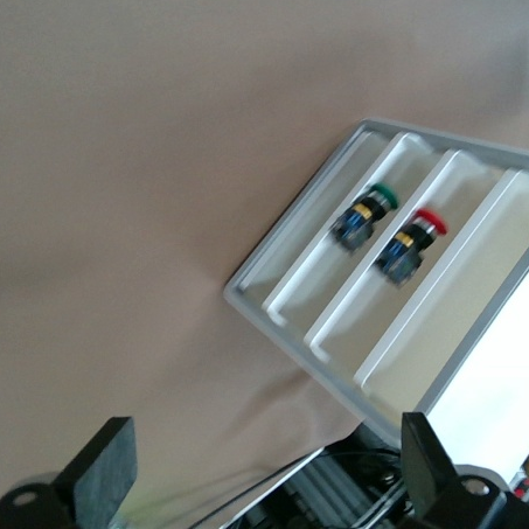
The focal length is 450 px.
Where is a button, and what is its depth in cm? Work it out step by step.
Location: (412, 238)
Opposite edges: (386, 276), (437, 215)
Size in the image = sqrt((437 - 386)^2 + (276 - 215)^2) = 80 px
Actual size ≈ 8.0 cm
Depth = focal length * actual size / size in the image = 450 * 8.0 / 80 = 45.0 cm
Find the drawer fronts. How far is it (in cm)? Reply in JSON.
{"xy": [522, 339], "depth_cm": 40.7}
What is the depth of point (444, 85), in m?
0.647
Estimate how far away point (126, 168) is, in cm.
42.7
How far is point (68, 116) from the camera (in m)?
0.381
